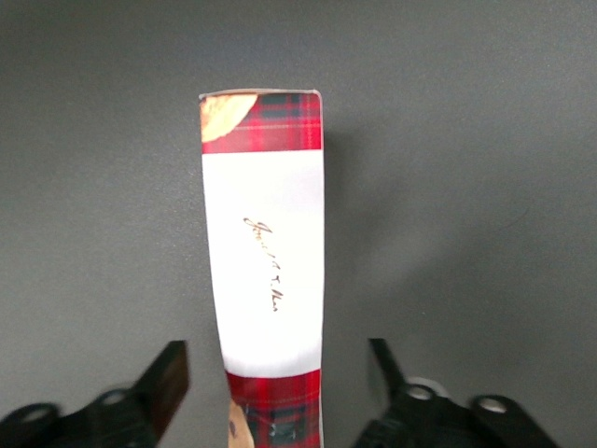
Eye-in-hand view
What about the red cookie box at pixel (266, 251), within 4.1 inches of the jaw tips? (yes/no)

yes

